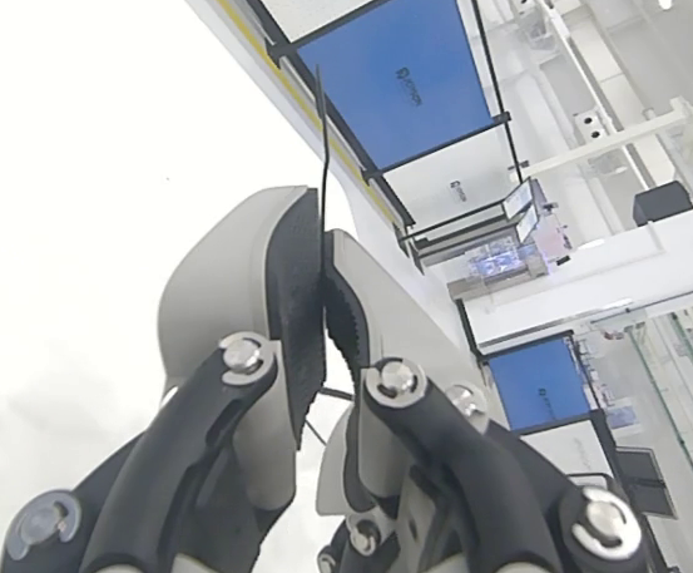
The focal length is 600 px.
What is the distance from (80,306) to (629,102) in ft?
21.458

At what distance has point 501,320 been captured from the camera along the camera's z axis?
3931mm

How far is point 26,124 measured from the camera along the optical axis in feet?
0.833

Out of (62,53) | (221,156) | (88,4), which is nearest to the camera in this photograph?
(62,53)

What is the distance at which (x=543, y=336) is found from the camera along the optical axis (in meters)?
3.816

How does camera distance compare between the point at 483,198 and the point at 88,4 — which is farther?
the point at 483,198

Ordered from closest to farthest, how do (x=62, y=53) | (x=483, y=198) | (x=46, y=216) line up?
(x=46, y=216) → (x=62, y=53) → (x=483, y=198)

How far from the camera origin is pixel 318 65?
261.5 cm

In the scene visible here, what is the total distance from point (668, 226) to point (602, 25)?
337.8cm

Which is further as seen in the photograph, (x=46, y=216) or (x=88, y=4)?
(x=88, y=4)

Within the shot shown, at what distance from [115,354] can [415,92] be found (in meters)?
2.985

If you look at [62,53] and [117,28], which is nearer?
[62,53]

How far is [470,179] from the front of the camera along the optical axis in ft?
12.184

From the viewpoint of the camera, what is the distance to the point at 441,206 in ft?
12.951

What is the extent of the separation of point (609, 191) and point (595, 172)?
227 mm

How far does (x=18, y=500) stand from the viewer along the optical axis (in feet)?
0.659

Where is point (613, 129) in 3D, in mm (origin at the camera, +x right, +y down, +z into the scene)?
(2701, -1608, 5681)

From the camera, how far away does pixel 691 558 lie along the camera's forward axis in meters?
5.133

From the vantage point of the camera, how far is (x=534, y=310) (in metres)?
3.858

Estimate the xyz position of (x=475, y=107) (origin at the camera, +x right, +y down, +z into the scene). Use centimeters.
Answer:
(73.4, -102.6, 313.6)

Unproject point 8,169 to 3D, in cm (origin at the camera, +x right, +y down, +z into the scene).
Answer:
(-14.9, -5.1, 23.6)

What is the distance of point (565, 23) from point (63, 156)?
689.5cm

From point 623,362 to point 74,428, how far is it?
5.652 meters
